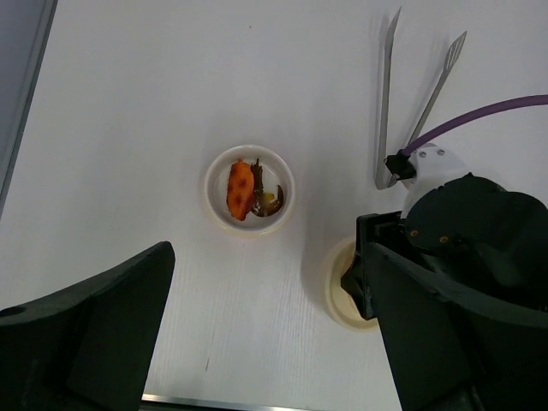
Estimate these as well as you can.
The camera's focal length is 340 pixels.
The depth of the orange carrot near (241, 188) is 41.4 cm.
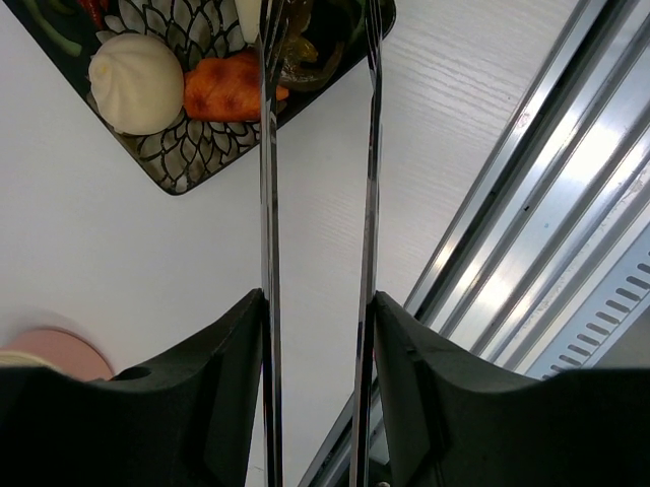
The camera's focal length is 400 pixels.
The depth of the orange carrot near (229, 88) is 23.8 cm.
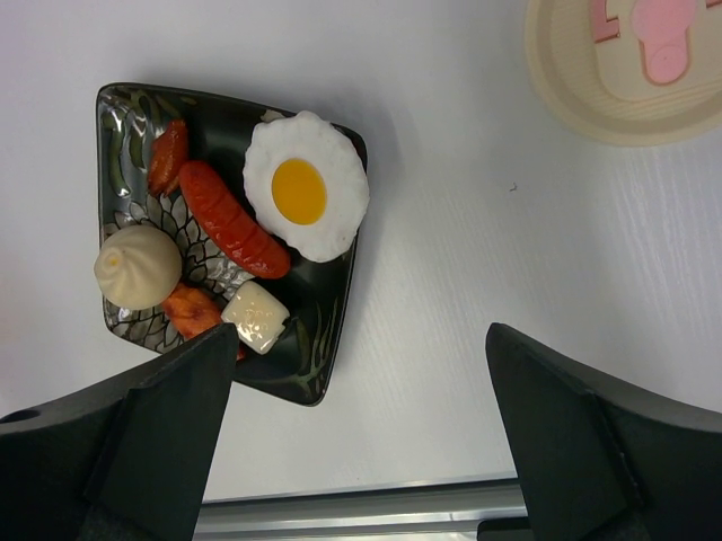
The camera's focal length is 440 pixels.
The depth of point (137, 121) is 28.6 cm.
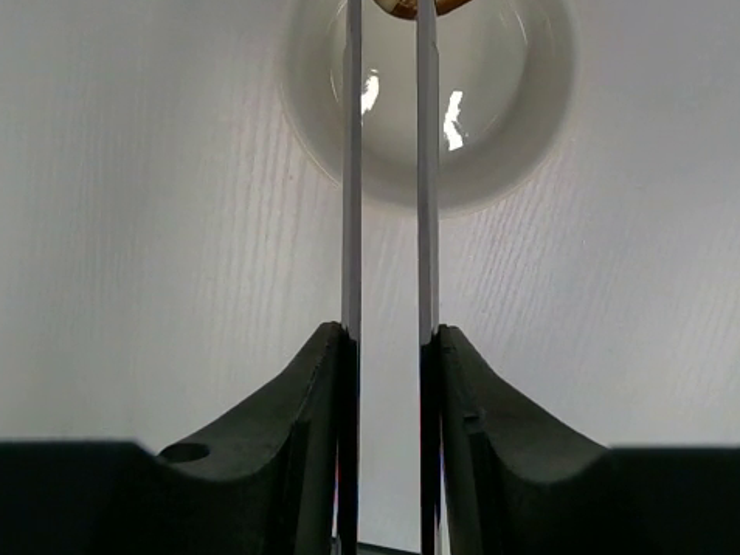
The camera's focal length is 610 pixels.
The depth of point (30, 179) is 29.3 cm.
